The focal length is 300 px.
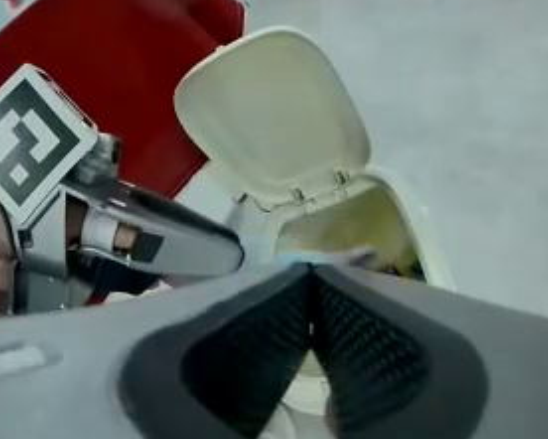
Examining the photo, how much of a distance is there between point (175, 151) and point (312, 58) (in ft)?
0.680

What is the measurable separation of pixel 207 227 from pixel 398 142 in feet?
2.684

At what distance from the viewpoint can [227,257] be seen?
232 millimetres

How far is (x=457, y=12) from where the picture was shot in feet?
3.246

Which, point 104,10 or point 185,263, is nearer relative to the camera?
point 185,263

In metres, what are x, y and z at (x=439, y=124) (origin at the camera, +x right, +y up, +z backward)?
(0.519, 0.274, -0.821)

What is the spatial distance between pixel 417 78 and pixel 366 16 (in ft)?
2.538

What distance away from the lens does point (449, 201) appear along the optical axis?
2.314 feet

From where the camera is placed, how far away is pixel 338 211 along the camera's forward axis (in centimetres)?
41.5

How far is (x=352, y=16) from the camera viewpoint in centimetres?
147.5

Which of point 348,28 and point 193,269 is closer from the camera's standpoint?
point 193,269

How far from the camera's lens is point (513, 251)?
1.860 ft

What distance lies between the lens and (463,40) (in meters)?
0.905

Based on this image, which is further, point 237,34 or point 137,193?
point 237,34

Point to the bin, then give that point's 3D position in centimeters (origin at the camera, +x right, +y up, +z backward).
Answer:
(350, 213), at (10.4, 0.6, -41.3)

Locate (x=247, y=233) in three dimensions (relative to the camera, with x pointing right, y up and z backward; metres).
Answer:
(-0.092, -0.049, -1.077)

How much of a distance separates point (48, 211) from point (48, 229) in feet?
0.034

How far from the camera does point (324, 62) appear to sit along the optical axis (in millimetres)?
257
